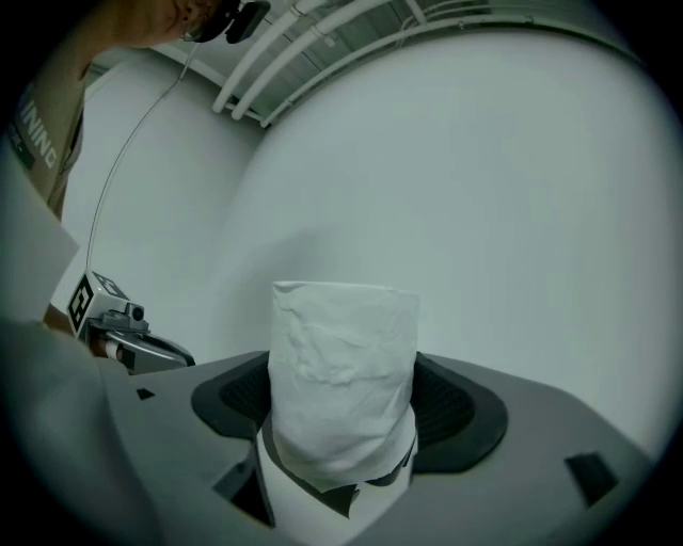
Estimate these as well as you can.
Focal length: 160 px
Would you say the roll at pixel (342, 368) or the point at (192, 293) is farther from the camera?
The point at (192, 293)
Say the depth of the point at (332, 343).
6.1 cm
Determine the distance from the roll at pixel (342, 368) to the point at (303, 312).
2.7 cm
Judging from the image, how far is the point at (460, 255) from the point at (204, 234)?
123.1 cm
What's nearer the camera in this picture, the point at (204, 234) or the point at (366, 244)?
The point at (366, 244)
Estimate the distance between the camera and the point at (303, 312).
6.5 cm
